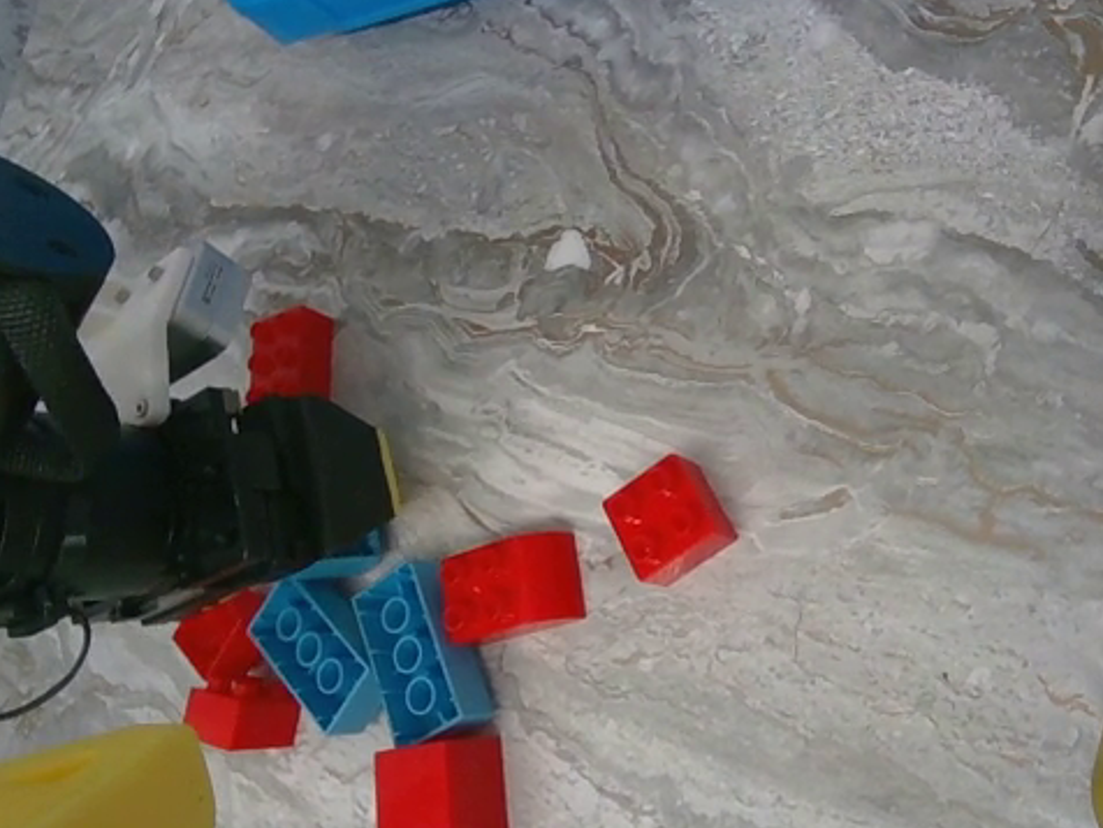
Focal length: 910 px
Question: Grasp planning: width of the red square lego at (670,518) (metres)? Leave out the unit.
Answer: 0.035

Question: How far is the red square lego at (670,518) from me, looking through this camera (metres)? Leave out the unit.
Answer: 0.292

